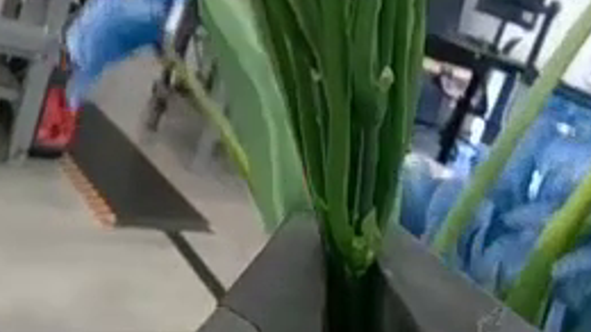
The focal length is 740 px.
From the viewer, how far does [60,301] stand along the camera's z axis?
2.063 m

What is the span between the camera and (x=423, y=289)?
0.262 feet

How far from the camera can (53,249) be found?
231.9 cm

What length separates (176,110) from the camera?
4.184 meters

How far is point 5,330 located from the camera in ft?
6.080

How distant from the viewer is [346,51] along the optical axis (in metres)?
0.083

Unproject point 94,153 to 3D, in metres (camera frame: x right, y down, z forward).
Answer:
(-0.878, -0.057, 3.180)

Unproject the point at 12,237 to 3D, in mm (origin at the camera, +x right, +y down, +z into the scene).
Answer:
(-886, 222, 2285)

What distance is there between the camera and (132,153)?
3.353m

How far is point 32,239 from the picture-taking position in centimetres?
231.6

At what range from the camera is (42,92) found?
2738mm

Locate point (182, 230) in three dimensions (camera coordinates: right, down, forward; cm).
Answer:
(-42.7, 24.1, 278.5)
